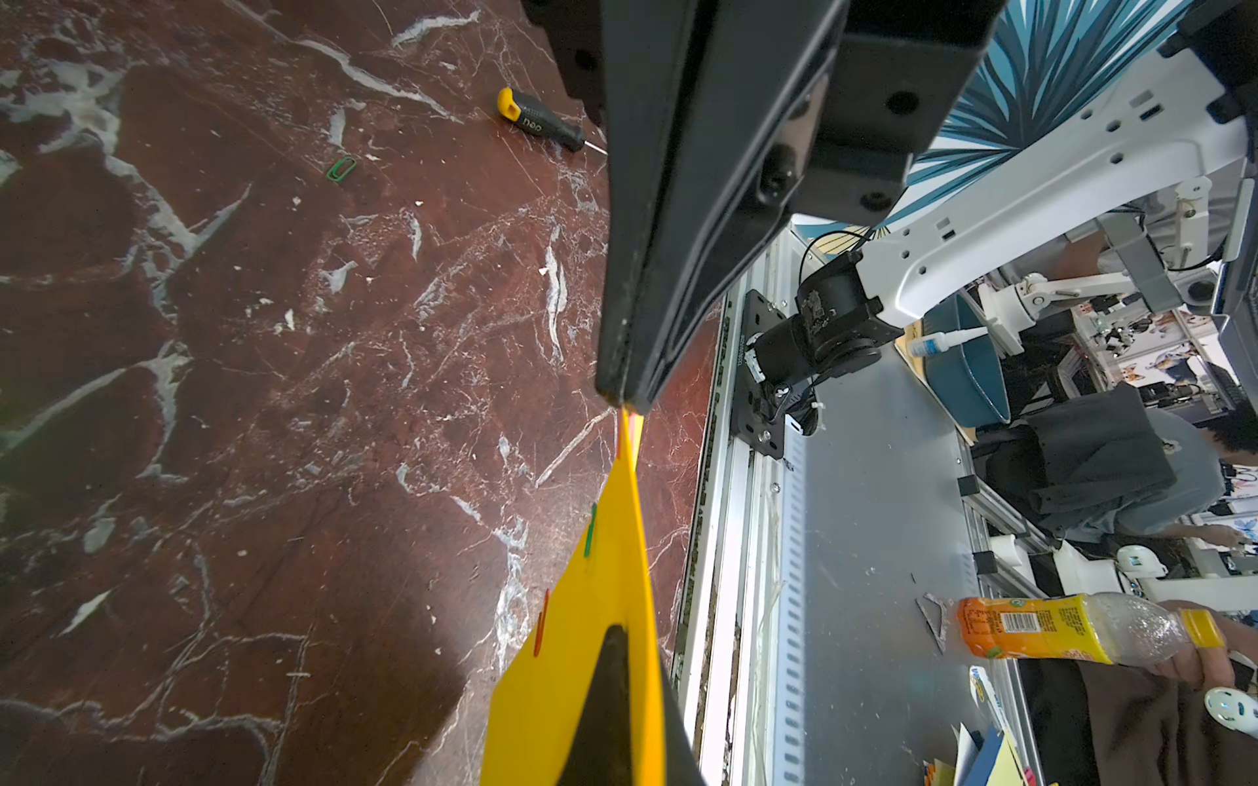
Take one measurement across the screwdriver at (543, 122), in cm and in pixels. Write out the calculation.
Actual span ≈ 8.8 cm
Opposite edges: (499, 95), (584, 147)
Span in the image = √((584 − 499)² + (147 − 95)²) = 100 px
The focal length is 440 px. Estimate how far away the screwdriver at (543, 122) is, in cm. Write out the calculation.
Distance from the camera = focal length × actual span / span in the image = 440 × 8.8 / 100 = 38.7 cm
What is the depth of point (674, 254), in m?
0.085
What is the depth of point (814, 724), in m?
0.368
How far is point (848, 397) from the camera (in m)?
0.602
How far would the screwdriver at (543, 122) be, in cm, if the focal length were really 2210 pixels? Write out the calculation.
Distance from the camera = focal length × actual span / span in the image = 2210 × 8.8 / 100 = 194.5 cm
